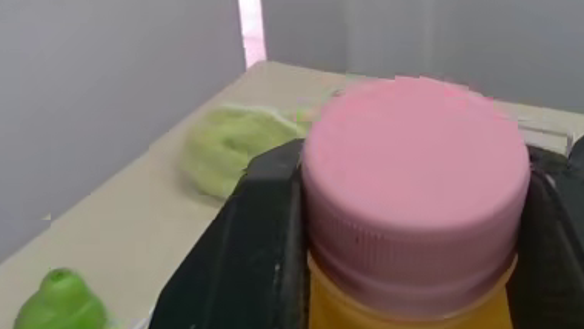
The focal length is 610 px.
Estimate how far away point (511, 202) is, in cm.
7.6
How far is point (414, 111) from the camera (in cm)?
8.9
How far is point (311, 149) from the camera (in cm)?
8.2
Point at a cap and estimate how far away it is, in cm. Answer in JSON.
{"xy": [415, 166], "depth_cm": 8.0}
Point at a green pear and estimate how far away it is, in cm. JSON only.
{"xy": [60, 323], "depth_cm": 46.7}
